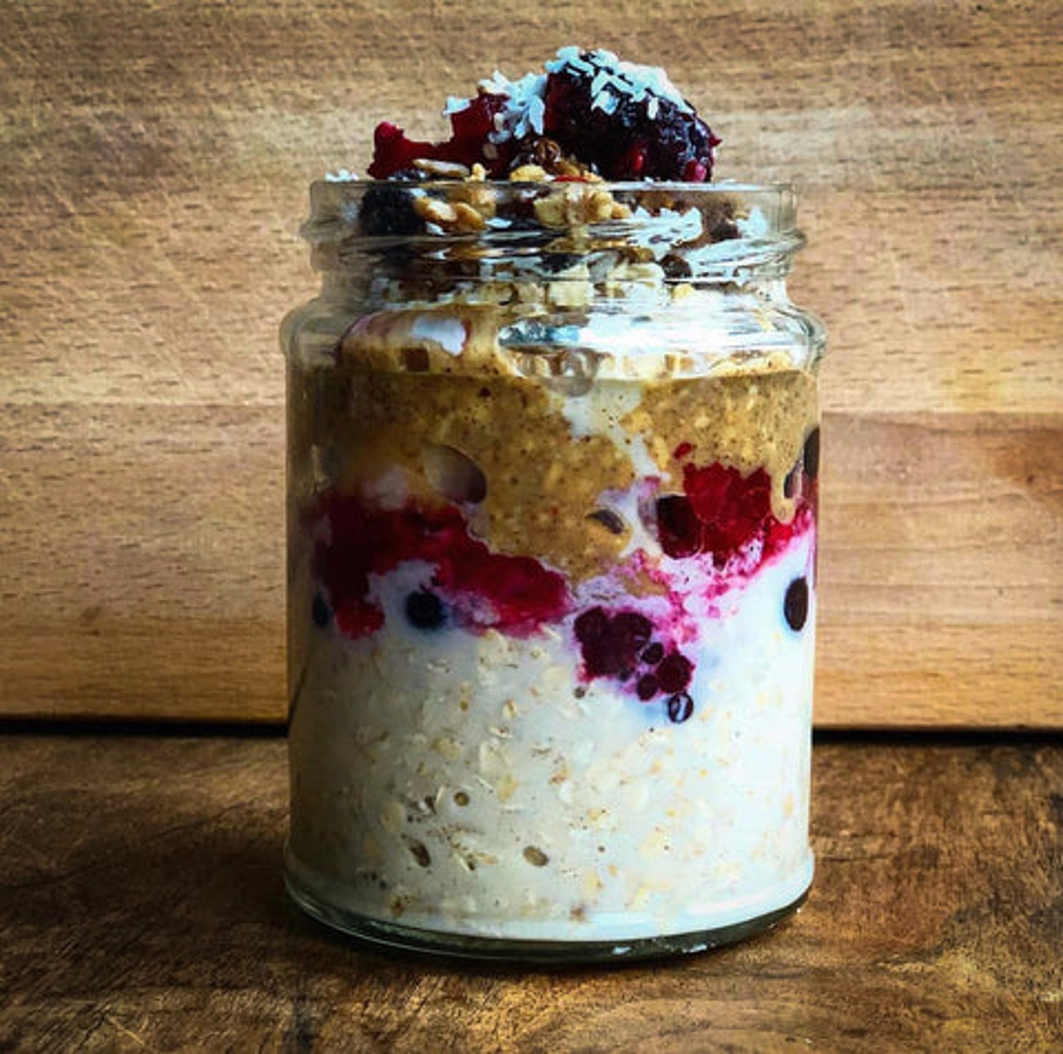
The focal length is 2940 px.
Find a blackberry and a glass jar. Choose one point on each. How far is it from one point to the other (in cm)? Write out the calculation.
Blackberry: pixel (625, 125), depth ≈ 40.9 cm
Glass jar: pixel (554, 565), depth ≈ 40.1 cm
Gap in the image plane ≈ 6.2 cm
Depth gap = 40.9 − 40.1 = 0.8 cm
Distance = √(gap in the image plane² + depth gap²) = √(6.2² + 0.8²) = 6.3 cm
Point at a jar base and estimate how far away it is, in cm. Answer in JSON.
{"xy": [530, 948], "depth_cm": 40.7}
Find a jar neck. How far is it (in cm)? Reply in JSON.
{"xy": [550, 233], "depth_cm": 39.7}
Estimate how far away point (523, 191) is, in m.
0.396
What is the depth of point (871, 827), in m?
0.484
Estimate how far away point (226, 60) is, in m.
0.532
